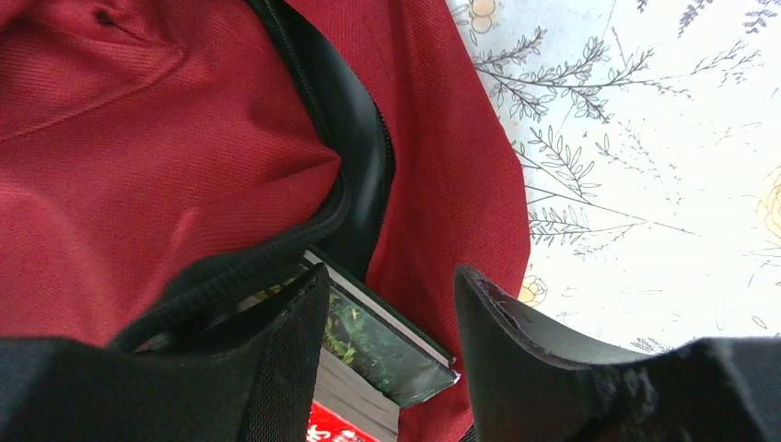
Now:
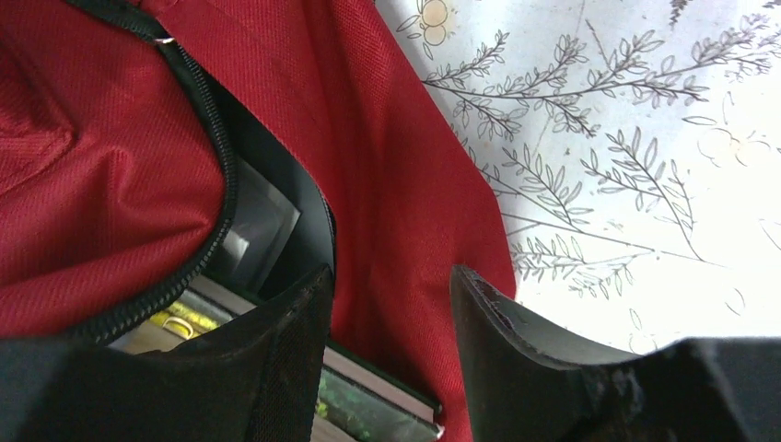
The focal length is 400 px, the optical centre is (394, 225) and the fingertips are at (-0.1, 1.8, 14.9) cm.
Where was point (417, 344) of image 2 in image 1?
[442, 300]
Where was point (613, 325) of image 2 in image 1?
[609, 285]
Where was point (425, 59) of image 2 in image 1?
[471, 44]
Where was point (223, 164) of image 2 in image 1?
[309, 99]
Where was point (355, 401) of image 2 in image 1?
[385, 345]
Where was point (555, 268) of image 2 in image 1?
[564, 234]
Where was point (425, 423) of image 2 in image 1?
[445, 369]
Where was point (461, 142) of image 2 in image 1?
[498, 122]
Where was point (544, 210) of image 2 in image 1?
[560, 183]
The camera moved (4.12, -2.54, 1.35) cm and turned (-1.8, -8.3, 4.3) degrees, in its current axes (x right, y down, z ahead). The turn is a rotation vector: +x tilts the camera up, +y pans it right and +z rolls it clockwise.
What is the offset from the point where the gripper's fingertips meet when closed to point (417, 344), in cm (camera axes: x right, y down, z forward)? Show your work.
Match in image 1: (442, 300)
Lens distortion: small
Without the rotation = (442, 300) rotated by (1.8, 8.3, -4.3) degrees = (507, 283)
Disparity in x = 507 − 417 = 90 px
Pixels from centre = 507 − 394 = 113 px
Depth = (focal length × move right − pixels from centre × move ahead) ÷ disparity = (400 × 4.12 − 113 × 1.35) ÷ 90 = (1648 − 152.55) ÷ 90 = 1495.45 ÷ 90 = 16.6 cm
Right of the camera = (x − centre x) × depth ÷ focal length = (417 − 394) × 16.6 ÷ 400 = 1.0 cm
Down from the camera = (y − centre y) × depth ÷ focal length = (344 − 225) × 16.6 ÷ 400 = 4.9 cm
Offset = (right, down, depth) − fingertips = (1.0, 4.9, 16.6) − (-0.1, 1.8, 14.9) = (1.1, 3.1, 1.7) cm
Would closing now pinch that exact spot? no
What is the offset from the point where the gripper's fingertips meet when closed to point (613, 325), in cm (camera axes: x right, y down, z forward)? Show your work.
Match in image 1: (609, 285)
Lens distortion: small
Without the rotation = (609, 285) rotated by (1.8, 8.3, -4.3) degrees = (693, 257)
Disparity in x = 693 − 613 = 80 px
Pixels from centre = 693 − 394 = 299 px
Depth = (focal length × move right − pixels from centre × move ahead) ÷ disparity = (400 × 4.12 − 299 × 1.35) ÷ 80 = (1648 − 403.65) ÷ 80 = 1244.35 ÷ 80 = 15.6 cm
Right of the camera ≈ 8.7 cm
Down from the camera ≈ 3.9 cm
Offset = (right, down, depth) − fingertips = (8.7, 3.9, 15.6) − (-0.1, 1.8, 14.9) = (8.8, 2.1, 0.7) cm
Would closing now pinch that exact spot? no
